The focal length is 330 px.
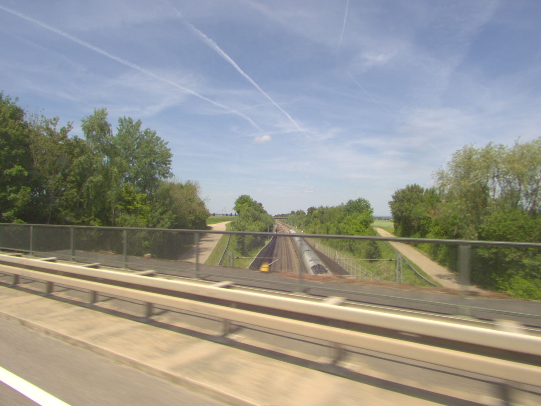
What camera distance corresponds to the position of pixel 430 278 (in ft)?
110

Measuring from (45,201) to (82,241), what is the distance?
55.6ft

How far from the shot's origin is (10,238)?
11.6 meters

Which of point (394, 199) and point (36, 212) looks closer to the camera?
point (36, 212)

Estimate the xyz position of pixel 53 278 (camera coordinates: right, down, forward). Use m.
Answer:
(-3.34, 1.12, 5.06)

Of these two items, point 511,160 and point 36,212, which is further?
point 511,160

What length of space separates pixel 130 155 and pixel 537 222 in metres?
43.0

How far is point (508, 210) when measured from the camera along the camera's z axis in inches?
1080

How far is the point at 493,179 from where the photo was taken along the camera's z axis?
1188 inches

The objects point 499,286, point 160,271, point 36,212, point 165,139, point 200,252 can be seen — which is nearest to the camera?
point 200,252

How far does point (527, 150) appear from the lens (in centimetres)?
2739

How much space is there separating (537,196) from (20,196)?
3814cm

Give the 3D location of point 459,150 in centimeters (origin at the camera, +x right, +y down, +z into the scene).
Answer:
(1760, -470, 3118)

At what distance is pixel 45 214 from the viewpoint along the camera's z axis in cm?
2132

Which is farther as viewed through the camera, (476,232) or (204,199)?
(204,199)

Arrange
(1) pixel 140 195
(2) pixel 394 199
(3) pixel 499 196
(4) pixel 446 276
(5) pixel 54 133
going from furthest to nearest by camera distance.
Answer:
(2) pixel 394 199 > (1) pixel 140 195 > (4) pixel 446 276 > (3) pixel 499 196 > (5) pixel 54 133

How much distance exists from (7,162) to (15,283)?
1657 centimetres

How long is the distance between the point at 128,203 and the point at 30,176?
736 inches

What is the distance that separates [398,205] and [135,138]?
151 feet

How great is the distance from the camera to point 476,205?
28.9 m

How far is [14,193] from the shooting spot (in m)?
18.2

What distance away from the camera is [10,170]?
1849 centimetres

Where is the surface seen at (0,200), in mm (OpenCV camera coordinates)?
(-14979, -132, 18364)
